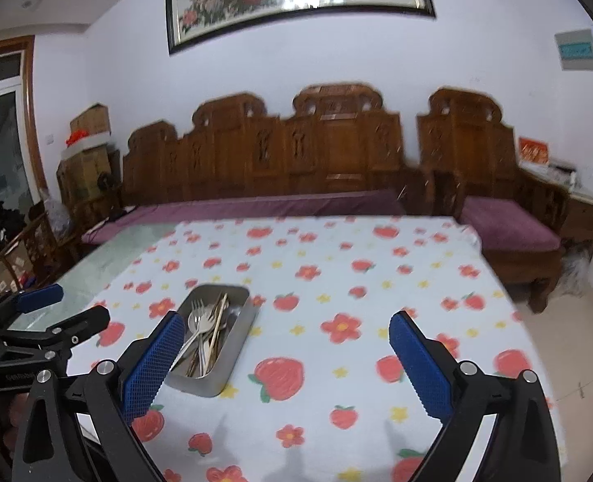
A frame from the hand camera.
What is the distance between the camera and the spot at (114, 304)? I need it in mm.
about 502 mm
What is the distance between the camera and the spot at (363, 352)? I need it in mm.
about 358 mm
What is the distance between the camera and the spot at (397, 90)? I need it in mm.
about 1198 mm
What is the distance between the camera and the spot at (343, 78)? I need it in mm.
about 1239 mm
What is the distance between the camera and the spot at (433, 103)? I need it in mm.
about 1155 mm
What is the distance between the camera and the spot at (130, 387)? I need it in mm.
about 59 mm
